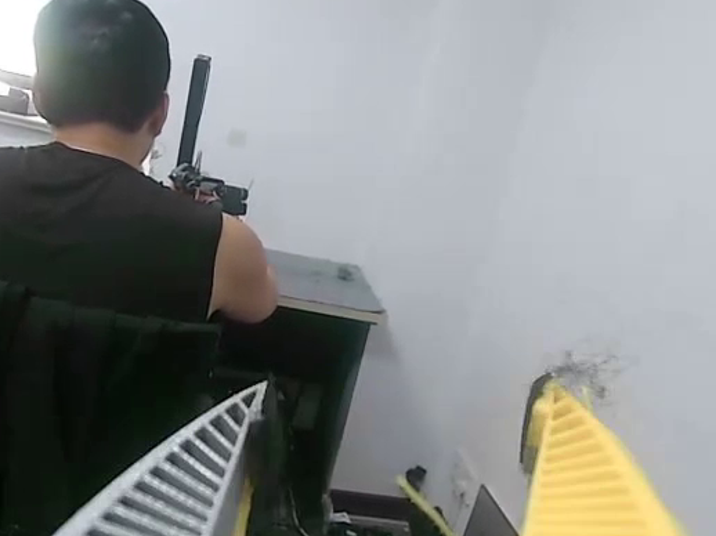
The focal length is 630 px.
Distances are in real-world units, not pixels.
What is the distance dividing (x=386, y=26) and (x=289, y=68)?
0.861 ft

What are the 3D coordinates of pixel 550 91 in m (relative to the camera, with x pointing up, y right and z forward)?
(0.419, 0.458, 1.522)

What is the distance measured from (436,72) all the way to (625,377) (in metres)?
0.896

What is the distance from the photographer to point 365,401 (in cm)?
193.7

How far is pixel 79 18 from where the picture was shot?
0.703 m

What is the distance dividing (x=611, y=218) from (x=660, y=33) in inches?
13.42

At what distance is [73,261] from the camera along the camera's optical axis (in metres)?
0.629

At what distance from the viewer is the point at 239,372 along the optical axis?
1.884 meters

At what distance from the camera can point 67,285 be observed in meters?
0.625

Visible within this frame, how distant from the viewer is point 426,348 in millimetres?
1868

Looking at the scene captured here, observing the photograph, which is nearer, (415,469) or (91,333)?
(91,333)

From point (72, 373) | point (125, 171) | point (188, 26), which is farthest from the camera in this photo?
point (188, 26)

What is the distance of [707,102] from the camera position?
1.030 m

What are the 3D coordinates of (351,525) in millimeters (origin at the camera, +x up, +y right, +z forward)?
(-843, -21, 2045)

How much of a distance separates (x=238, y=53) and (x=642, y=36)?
902 mm

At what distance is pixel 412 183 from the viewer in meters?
1.709

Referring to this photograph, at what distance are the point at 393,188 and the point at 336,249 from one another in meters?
0.231

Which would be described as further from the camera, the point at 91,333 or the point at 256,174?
the point at 256,174

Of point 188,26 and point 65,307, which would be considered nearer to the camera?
point 65,307

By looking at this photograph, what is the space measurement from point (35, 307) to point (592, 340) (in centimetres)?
104.1

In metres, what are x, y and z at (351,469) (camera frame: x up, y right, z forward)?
(-0.645, -0.020, 2.007)

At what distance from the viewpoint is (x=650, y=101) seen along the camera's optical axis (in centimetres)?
116.7

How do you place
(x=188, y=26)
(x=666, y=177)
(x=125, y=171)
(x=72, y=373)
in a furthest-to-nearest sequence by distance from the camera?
(x=188, y=26) → (x=666, y=177) → (x=125, y=171) → (x=72, y=373)
